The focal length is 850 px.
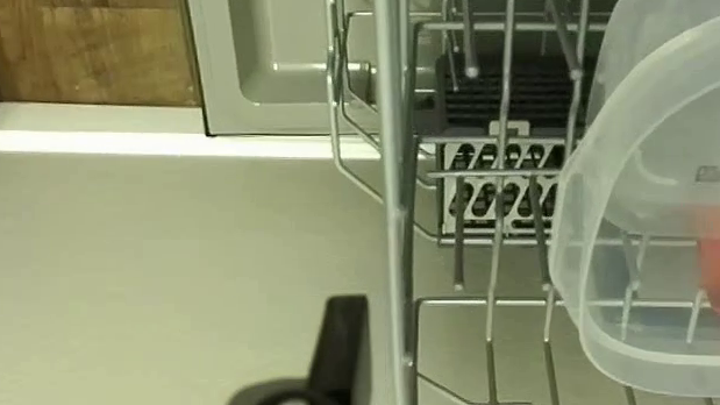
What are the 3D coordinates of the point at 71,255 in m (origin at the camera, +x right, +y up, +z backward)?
(-0.264, -0.050, -0.819)

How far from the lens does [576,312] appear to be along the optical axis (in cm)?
28.0

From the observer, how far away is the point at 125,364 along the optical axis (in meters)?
0.688

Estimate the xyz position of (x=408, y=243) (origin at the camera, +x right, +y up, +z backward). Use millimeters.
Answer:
(15, -13, -264)

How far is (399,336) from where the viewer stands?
0.276 meters

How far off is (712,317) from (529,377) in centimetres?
17.7

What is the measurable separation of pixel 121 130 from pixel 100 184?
0.094 m

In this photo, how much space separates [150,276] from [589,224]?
601mm

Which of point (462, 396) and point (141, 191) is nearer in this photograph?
point (462, 396)

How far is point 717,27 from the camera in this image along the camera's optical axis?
0.205 metres

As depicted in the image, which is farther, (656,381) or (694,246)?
(694,246)

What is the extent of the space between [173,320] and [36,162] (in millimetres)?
342

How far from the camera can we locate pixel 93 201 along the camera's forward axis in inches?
35.25

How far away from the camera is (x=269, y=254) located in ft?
2.616

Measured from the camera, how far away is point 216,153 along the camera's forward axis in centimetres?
96.3

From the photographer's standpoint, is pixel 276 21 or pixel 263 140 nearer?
pixel 276 21

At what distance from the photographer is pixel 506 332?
516 mm

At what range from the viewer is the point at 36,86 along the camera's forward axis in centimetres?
103.6

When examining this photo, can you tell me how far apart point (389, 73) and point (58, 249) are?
0.671m

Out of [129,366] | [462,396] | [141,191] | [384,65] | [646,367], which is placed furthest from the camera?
[141,191]

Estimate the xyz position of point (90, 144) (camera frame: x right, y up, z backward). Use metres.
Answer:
(-0.297, 0.063, -0.992)

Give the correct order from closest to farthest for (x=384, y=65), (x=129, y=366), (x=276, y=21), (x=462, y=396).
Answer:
1. (x=384, y=65)
2. (x=462, y=396)
3. (x=129, y=366)
4. (x=276, y=21)
